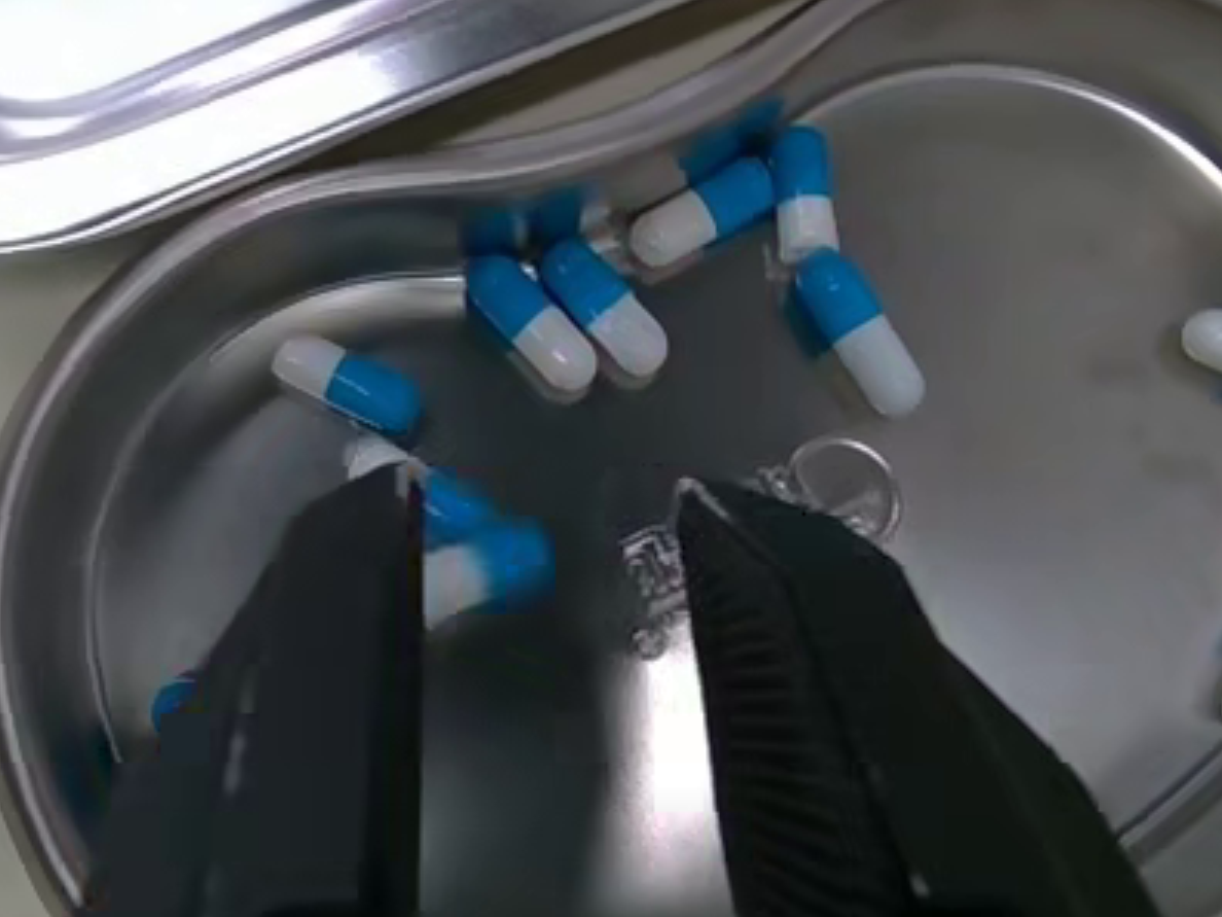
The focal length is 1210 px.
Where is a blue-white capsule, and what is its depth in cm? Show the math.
Location: (371, 393)
Edge pixels: (278, 347), (416, 417)
Size in the image = sqrt((416 - 278)**2 + (417 - 347)**2) = 155 px
Physical size ~ 1.9 cm
Distance = focal length * physical size / size in the image = 1210 * 1.9 / 155 = 14.8 cm
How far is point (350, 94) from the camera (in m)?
0.14
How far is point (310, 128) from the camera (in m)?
0.14
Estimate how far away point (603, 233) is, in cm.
15.6
